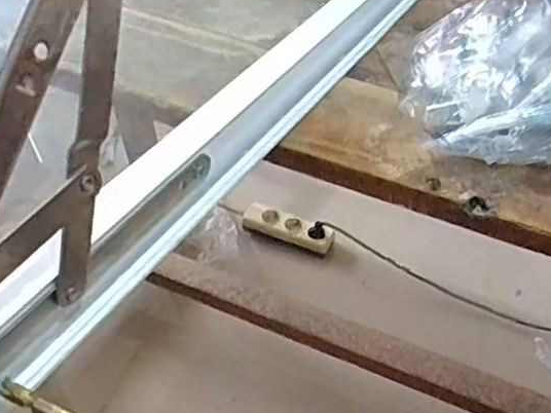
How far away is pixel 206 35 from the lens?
1.582 feet

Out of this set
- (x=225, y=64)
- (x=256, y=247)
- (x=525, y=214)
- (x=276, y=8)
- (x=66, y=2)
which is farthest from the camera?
(x=256, y=247)

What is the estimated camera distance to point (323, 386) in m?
1.032

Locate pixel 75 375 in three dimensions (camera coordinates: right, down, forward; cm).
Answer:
(-34.8, 30.4, 113.3)

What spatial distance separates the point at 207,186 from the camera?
0.348 metres

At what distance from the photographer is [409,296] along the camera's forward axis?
1.138 meters

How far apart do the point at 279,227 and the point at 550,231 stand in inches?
35.69

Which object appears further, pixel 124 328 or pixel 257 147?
pixel 124 328

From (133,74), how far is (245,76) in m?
0.094

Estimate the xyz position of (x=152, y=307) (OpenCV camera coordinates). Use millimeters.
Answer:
(-244, 210, 1280)

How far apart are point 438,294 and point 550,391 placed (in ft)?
0.882

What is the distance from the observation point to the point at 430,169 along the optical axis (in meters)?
0.366

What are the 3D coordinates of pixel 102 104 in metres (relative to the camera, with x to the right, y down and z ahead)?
(-0.068, -0.041, 0.259)

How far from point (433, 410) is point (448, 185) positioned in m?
0.725

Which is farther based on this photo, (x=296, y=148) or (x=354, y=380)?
(x=354, y=380)

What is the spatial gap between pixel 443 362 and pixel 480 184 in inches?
23.40

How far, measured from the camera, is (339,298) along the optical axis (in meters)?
1.181

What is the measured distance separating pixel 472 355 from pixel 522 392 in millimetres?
258

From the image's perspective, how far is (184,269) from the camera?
40.71 inches

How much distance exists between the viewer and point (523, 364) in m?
1.017

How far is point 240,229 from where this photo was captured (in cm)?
124.2

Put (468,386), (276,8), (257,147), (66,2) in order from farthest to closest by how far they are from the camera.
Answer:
(468,386) > (276,8) > (257,147) > (66,2)

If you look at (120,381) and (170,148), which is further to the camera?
(120,381)
